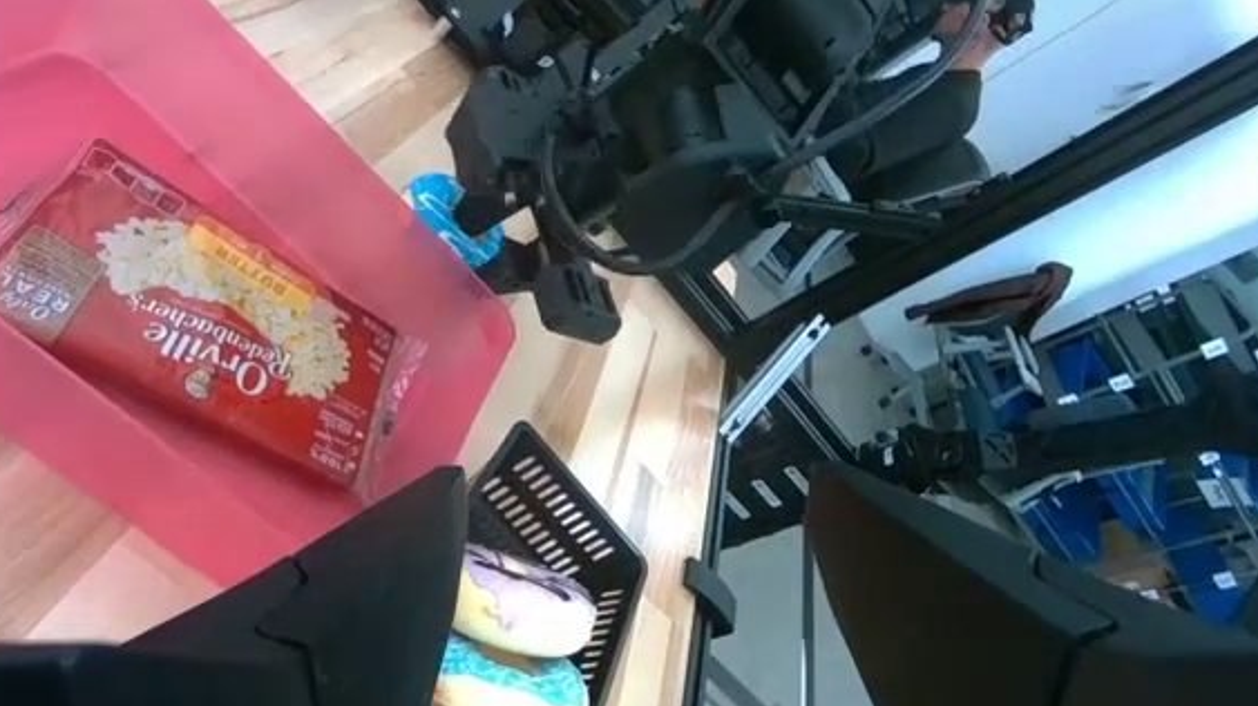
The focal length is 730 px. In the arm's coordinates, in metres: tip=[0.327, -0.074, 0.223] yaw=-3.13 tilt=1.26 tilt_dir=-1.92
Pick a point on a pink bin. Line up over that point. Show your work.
Pink bin: at (36, 56)
Spot straight below the gripper: below the image
Gap right in the image ≈ -0.141 m
Gap up in the image ≈ 0.261 m
Image right, in the arm's axes = (cos(yaw), sin(yaw)) = (cos(-3.13), sin(-3.13)) = (-1.000, -0.012)
Image up, in the arm's axes = (-sin(yaw), cos(yaw)) = (0.012, -1.000)
Move = gap right × image right + gap up × image up = -0.141 × (-1.000, -0.012) + 0.261 × (0.012, -1.000) = (0.144, -0.259) m
Target = tip + move = (0.327, -0.074) + (0.144, -0.259) = (0.471, -0.333) m
Length of the move = √(0.144² + (-0.259)²) = 0.296 m
Lined up before moving (within 0.02 m)? 0.296 ≥ 0.02, so no
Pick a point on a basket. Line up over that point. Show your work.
Basket: at (539, 519)
Spot straight below the gripper: below the image
Gap right in the image ≈ 0.158 m
Gap up in the image ≈ 0.147 m
Image right, in the arm's axes = (cos(yaw), sin(yaw)) = (cos(-3.13), sin(-3.13)) = (-1.000, -0.012)
Image up, in the arm's axes = (-sin(yaw), cos(yaw)) = (0.012, -1.000)
Move = gap right × image right + gap up × image up = 0.158 × (-1.000, -0.012) + 0.147 × (0.012, -1.000) = (-0.156, -0.149) m
Target = tip + move = (0.327, -0.074) + (-0.156, -0.149) = (0.171, -0.223) m
Length of the move = √((-0.156)² + (-0.149)²) = 0.216 m
Lined up before moving (within 0.02 m)? 0.216 ≥ 0.02, so no
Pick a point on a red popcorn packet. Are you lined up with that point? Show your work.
Red popcorn packet: at (161, 302)
Spot straight below the gripper: below the image
Gap right in the image ≈ -0.049 m
Gap up in the image ≈ 0.163 m
Image right, in the arm's axes = (cos(yaw), sin(yaw)) = (cos(-3.13), sin(-3.13)) = (-1.000, -0.012)
Image up, in the arm's axes = (-sin(yaw), cos(yaw)) = (0.012, -1.000)
Move = gap right × image right + gap up × image up = -0.049 × (-1.000, -0.012) + 0.163 × (0.012, -1.000) = (0.051, -0.162) m
Target = tip + move = (0.327, -0.074) + (0.051, -0.162) = (0.378, -0.236) m
Length of the move = √(0.051² + (-0.162)²) = 0.170 m
Lined up (within 0.02 m)? 0.170 ≥ 0.02, so no
